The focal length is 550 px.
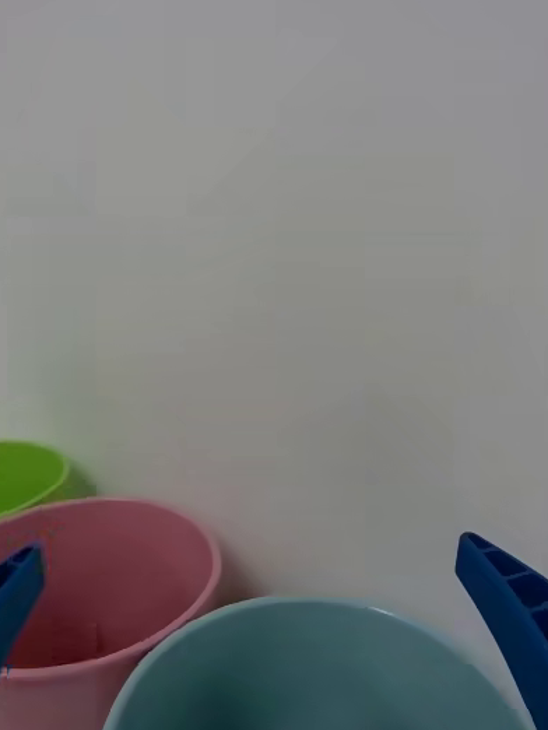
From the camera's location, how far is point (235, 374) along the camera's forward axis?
15.95 inches

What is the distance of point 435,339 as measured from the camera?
1.144 ft

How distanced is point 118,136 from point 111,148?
10 millimetres

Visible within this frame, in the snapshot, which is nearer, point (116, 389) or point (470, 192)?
point (470, 192)

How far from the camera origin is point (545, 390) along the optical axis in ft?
1.099

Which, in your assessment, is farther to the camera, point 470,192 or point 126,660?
point 470,192

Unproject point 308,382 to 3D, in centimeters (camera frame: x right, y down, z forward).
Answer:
(2.3, 1.3, 38.4)

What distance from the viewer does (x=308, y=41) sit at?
0.338 m

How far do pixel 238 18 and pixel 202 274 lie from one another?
0.524 feet

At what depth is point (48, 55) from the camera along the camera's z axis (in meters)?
0.410

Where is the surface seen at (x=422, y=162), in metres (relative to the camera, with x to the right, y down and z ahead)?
(0.086, -0.117, 0.330)

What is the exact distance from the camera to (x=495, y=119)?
31.3 cm

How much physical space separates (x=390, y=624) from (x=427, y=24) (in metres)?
0.321

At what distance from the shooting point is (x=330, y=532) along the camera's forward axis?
40.6cm

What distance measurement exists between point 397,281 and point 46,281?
28.9 centimetres

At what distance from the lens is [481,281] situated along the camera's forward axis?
333 mm

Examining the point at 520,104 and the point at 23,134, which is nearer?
the point at 520,104
